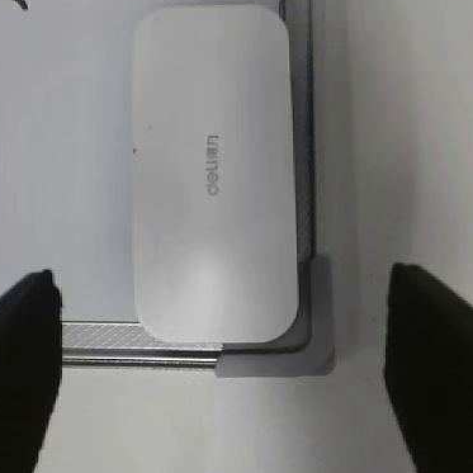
**Would the tool's pointing direction hit within 0.04 m of the eraser near column 216, row 171? True or false?**
true

**What depth would a depth sensor at the camera report for the eraser near column 216, row 171? Tell me briefly.**
About 0.234 m.

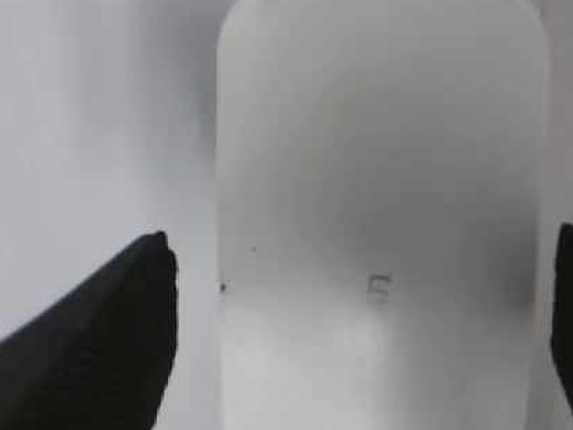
**What depth would a depth sensor at the camera report for the eraser? Tell me briefly.**
About 0.130 m.

